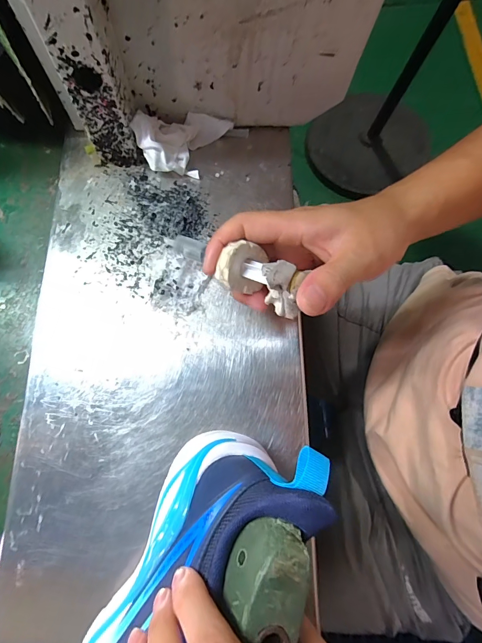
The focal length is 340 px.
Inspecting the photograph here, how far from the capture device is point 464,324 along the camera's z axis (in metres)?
0.359

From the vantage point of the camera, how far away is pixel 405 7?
1.279 m

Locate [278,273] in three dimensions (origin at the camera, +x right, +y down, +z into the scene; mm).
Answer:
(21, -30, 207)

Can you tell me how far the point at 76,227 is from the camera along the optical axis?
0.304 meters

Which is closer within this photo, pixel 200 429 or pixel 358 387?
pixel 200 429

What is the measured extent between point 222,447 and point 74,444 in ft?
0.422

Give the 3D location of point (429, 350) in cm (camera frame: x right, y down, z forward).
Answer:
(18.5, 2.7, 36.8)

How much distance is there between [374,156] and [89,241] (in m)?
1.087

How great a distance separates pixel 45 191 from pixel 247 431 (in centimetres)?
32.1

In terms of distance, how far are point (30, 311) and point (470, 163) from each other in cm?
38.4

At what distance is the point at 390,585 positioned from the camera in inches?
16.37

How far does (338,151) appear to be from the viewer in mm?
1100

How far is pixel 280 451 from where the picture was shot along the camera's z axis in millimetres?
279

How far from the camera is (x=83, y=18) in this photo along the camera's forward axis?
191mm

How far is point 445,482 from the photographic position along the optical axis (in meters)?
0.328

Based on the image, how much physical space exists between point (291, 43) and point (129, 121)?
0.147 m

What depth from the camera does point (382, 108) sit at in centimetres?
112.0

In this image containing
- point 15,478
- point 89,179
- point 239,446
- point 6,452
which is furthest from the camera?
point 89,179

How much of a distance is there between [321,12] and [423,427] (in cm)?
35.5

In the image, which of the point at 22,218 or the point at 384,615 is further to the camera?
the point at 384,615

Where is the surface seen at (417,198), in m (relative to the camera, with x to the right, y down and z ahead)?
(0.117, -0.085, 0.242)

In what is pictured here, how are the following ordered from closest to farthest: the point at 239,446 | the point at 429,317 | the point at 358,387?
1. the point at 239,446
2. the point at 429,317
3. the point at 358,387

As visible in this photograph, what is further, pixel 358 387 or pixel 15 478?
pixel 358 387
